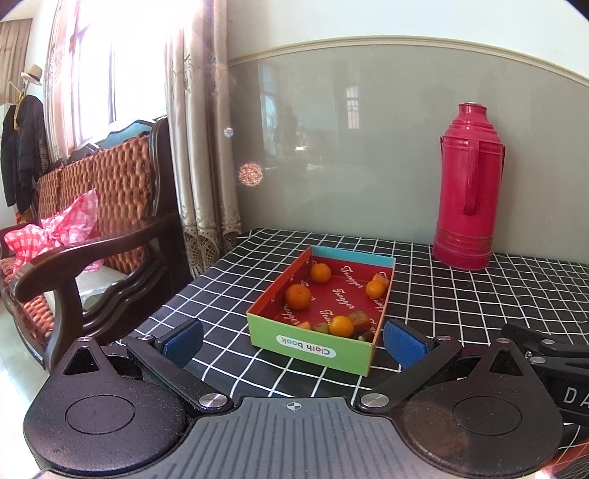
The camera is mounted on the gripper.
To hold on to the tall red thermos flask with a single half-width crop, which side should I cut away, right or left?
a: right
b: left

b: left

With the camera looking straight north, which compass direction, east or west, leads from the orange near (x=297, y=296) toward the tall red thermos flask?
a: east
b: west

a: east

Which of the orange near (x=297, y=296) or the tall red thermos flask would throw a shadow covering more area if both stood equally far from a single light?
a: the tall red thermos flask
b: the orange

a: the tall red thermos flask

At the same distance, could all of the tall red thermos flask be captured in a frame sized to just contain the orange near (x=297, y=296)?
a: no
b: yes

a: no

Going from the bottom of the image toward the top, which do you get to later: the orange near (x=297, y=296) or the tall red thermos flask?
a: the orange
b: the tall red thermos flask

b: the tall red thermos flask

